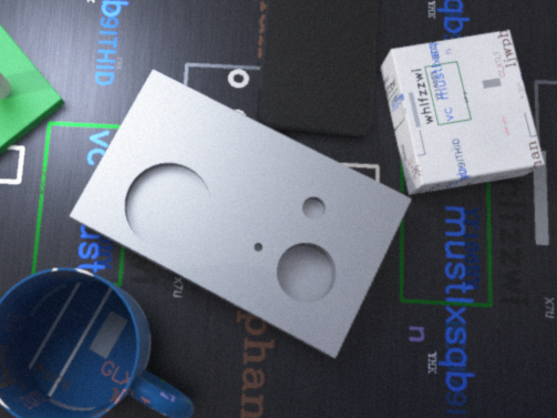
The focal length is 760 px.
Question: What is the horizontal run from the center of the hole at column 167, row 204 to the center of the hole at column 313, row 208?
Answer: Approximately 8 cm

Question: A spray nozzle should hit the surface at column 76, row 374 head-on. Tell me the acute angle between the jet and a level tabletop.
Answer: Approximately 90°

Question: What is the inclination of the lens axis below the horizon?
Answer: Approximately 81°

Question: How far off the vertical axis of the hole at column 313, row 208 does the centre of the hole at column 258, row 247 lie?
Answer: Approximately 4 cm

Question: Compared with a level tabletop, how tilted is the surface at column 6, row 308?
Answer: Approximately 89°

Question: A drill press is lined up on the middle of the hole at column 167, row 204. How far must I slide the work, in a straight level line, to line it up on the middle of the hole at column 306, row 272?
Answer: Approximately 8 cm

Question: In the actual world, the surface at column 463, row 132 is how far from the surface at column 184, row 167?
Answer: Approximately 16 cm

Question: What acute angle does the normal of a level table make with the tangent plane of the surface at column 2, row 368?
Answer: Approximately 1°

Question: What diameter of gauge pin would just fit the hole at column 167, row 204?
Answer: Approximately 5 cm

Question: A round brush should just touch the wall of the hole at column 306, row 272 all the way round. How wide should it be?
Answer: Approximately 3 cm

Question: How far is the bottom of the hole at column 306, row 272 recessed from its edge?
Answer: Approximately 2 cm

